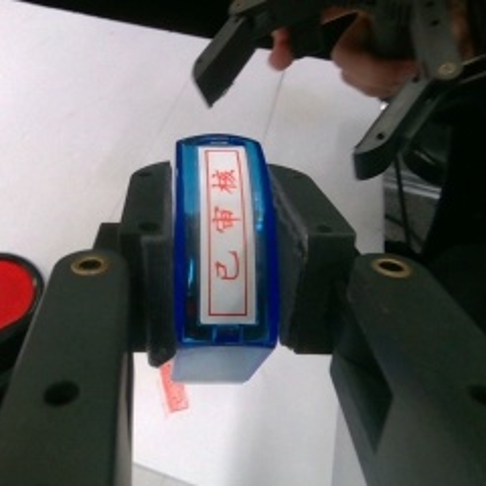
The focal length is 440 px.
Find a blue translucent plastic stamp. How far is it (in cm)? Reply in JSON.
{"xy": [225, 266], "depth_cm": 9.7}
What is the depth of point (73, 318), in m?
0.07
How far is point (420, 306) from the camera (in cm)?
6.9
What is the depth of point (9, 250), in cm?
30.1
